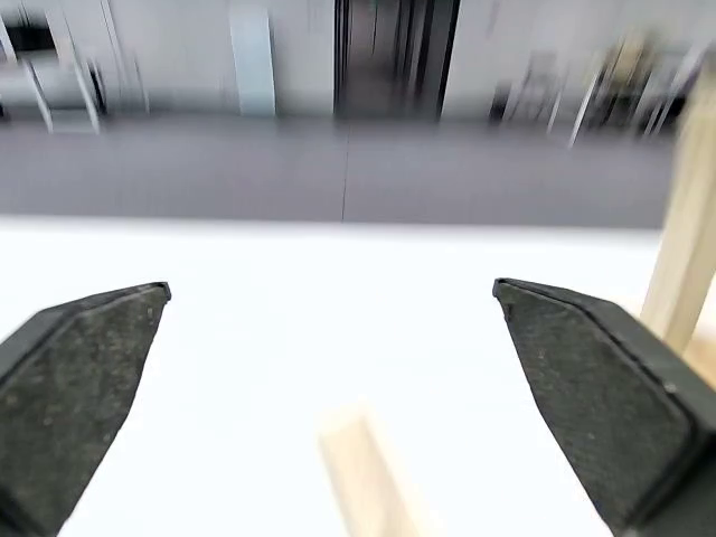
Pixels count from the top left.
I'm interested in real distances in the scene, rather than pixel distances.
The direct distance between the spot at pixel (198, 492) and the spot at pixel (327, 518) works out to 7.0 cm.
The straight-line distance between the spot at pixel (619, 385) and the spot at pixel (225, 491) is 19.5 cm.
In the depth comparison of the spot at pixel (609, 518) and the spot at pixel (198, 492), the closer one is the spot at pixel (609, 518).
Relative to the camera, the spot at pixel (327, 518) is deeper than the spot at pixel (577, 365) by 10.9 cm.
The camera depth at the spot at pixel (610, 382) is 5.9 cm.
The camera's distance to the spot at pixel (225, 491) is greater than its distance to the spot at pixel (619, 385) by 12.6 cm.
